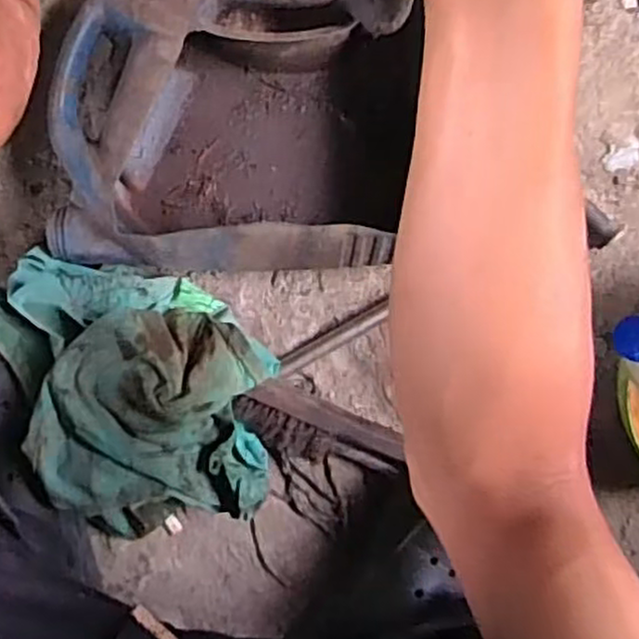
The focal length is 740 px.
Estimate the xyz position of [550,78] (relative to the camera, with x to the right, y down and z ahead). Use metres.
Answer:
(0.081, -0.084, 0.252)

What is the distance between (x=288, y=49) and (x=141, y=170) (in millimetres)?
162

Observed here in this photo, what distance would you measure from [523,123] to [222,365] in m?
0.350

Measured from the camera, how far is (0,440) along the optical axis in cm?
57.3

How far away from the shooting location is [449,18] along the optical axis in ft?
0.832

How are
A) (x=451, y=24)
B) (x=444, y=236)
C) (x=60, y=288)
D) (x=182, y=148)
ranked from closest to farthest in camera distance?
(x=451, y=24) < (x=444, y=236) < (x=60, y=288) < (x=182, y=148)

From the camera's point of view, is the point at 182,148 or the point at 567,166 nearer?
the point at 567,166

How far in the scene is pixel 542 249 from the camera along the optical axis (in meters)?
0.279

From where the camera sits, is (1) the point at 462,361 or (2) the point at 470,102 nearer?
(2) the point at 470,102

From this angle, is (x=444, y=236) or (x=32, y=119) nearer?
(x=444, y=236)

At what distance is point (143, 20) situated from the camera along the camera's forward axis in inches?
21.42

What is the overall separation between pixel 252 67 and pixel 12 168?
22.8 cm

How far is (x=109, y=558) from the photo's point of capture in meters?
0.650

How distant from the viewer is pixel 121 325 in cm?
54.4

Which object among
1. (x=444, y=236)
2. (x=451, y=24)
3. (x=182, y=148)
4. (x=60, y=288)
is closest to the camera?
(x=451, y=24)

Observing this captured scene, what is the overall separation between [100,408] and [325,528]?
24.2 cm

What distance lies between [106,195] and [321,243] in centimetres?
16.7

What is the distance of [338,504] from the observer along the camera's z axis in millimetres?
665

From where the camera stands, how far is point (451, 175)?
27.6 centimetres

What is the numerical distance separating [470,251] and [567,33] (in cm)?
8.5

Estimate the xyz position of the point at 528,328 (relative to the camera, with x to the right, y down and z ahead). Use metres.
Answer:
(0.081, 0.003, 0.289)

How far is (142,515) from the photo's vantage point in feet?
2.022

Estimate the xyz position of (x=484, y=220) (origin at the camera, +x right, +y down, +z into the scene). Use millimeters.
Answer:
(62, -38, 277)
